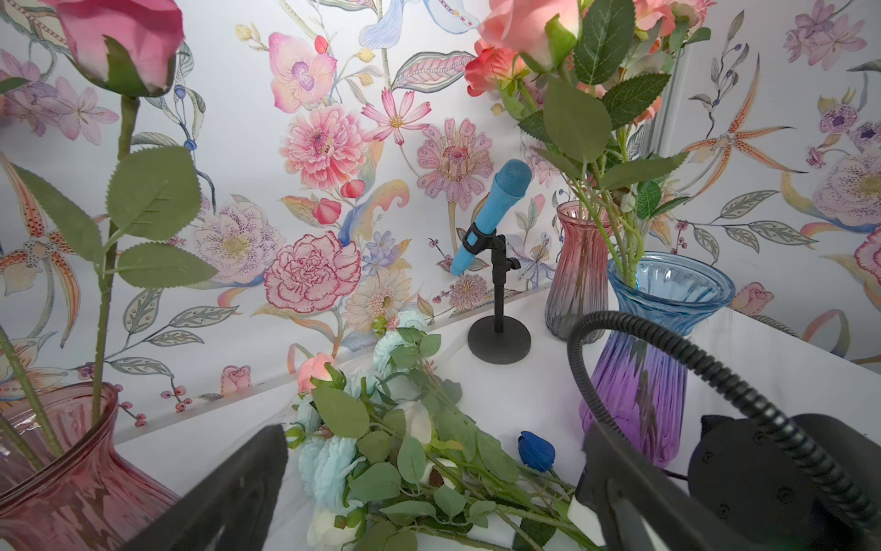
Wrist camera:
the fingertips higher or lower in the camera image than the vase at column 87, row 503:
higher
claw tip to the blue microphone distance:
0.368 metres
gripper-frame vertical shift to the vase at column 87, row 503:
down by 0.147 metres
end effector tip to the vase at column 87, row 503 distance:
0.291 metres
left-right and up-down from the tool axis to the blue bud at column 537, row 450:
right by 0.115 metres, down by 0.244 metres
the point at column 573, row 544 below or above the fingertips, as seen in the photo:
below
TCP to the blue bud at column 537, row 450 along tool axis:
0.164 metres
